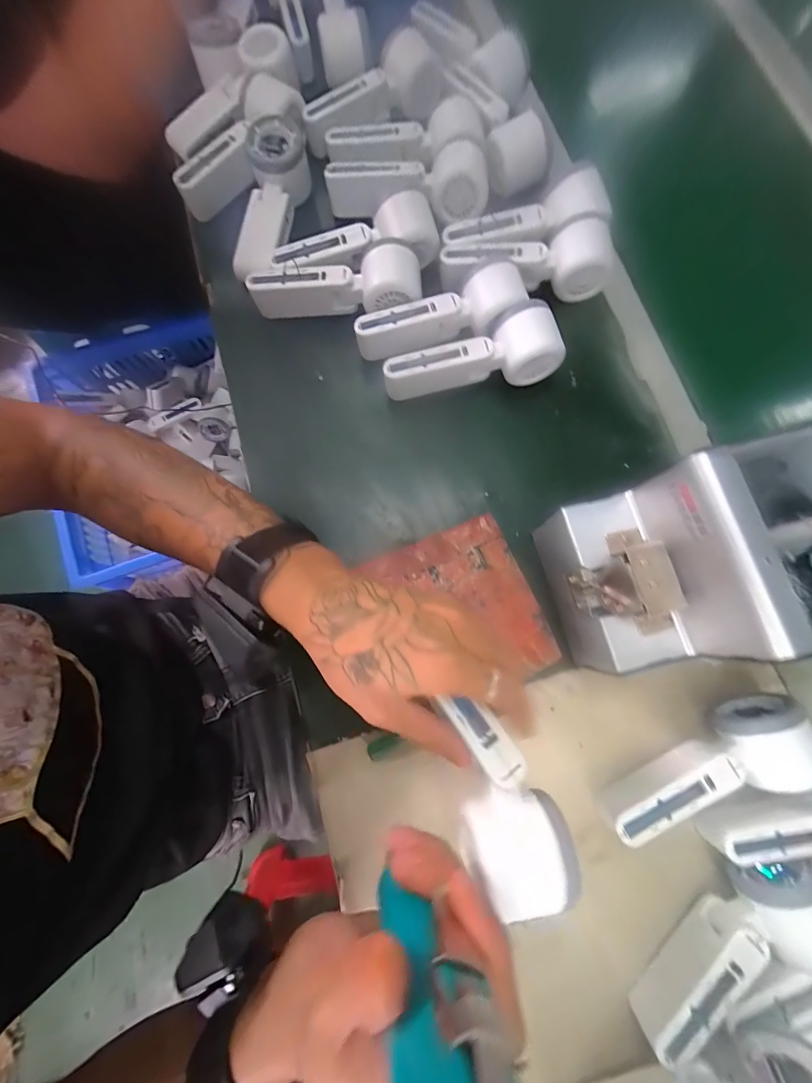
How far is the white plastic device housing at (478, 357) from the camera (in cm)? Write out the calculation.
Edges: (390, 398), (558, 328)
True size ≈ 16.9 cm
Apparent size = √((558 − 390)² + (398 − 328)²) = 182 px
Focal length ≈ 400 px
Distance = focal length × true size ÷ apparent size = 400 × 16.9 ÷ 182 = 37.1 cm
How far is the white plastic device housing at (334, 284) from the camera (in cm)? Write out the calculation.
Edges: (256, 306), (419, 266)
True size ≈ 16.7 cm
Apparent size = √((419 − 256)² + (306 − 266)²) = 168 px
Distance = focal length × true size ÷ apparent size = 400 × 16.7 ÷ 168 = 39.8 cm
